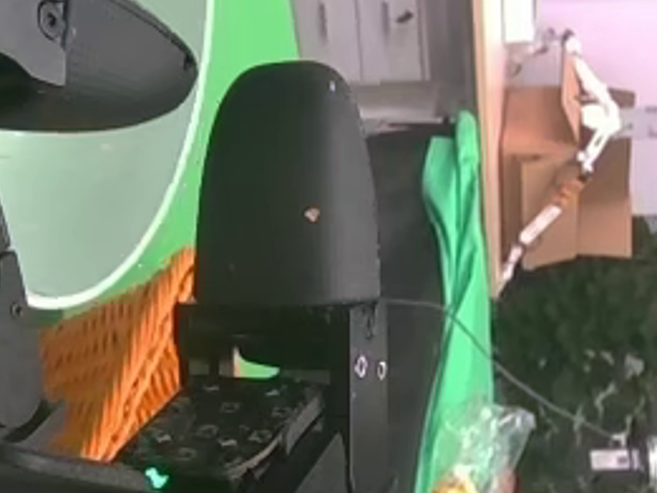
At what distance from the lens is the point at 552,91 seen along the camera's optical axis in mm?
2400

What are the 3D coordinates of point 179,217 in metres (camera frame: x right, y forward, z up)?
(-0.101, 0.660, 0.019)

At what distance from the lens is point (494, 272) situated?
2431 millimetres

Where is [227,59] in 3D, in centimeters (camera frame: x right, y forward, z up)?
(-7.7, 74.5, 14.1)

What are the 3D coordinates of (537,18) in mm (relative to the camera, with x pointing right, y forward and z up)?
(491, 2426, 541)

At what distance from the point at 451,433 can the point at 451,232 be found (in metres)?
0.285

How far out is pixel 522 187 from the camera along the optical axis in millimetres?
2408

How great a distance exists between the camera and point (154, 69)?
16.2 cm

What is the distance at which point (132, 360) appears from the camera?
17.13 inches

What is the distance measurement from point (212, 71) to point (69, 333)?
307 mm

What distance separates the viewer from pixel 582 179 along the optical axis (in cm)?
240.5

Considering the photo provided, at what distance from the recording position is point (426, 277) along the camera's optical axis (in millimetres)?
1266

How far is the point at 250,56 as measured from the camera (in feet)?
2.630

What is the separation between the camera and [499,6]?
2228 mm
